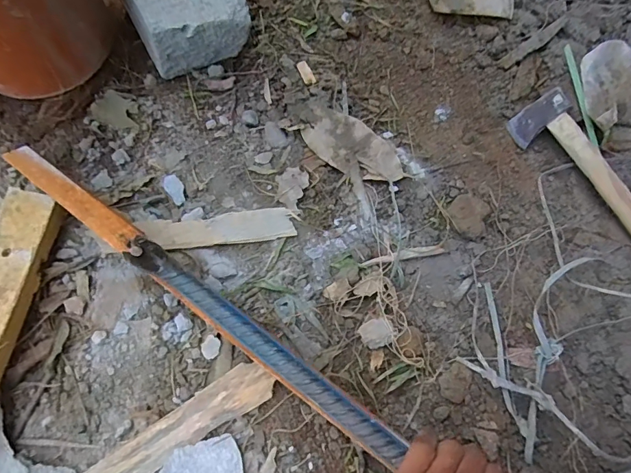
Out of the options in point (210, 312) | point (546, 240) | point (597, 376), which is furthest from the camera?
point (546, 240)

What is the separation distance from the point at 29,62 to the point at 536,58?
61.4cm

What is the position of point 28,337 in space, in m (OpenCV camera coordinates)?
(-0.295, 0.104, 0.467)

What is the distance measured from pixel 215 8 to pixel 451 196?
1.138 feet

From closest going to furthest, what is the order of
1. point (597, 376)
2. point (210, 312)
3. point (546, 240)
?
point (210, 312) < point (597, 376) < point (546, 240)

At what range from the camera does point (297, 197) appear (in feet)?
1.73

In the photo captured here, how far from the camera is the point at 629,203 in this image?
1.555 ft

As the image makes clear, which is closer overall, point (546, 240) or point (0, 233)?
point (0, 233)

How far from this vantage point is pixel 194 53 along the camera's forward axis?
1.756 ft

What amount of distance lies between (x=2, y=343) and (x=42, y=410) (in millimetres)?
82

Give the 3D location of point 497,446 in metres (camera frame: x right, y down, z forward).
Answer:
(0.189, 0.218, 0.439)

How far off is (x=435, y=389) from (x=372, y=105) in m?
0.36

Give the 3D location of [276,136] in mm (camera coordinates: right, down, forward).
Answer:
(-48, -125, 546)

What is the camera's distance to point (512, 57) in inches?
22.78

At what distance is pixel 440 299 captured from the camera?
490 millimetres

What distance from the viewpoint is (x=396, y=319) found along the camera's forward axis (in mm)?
472

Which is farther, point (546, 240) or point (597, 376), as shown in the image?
point (546, 240)

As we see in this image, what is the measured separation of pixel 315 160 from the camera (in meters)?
0.54

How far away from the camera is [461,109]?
56.8 cm

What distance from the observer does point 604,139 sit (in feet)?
1.68

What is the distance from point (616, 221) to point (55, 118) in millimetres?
676

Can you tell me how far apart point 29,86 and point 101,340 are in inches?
11.46
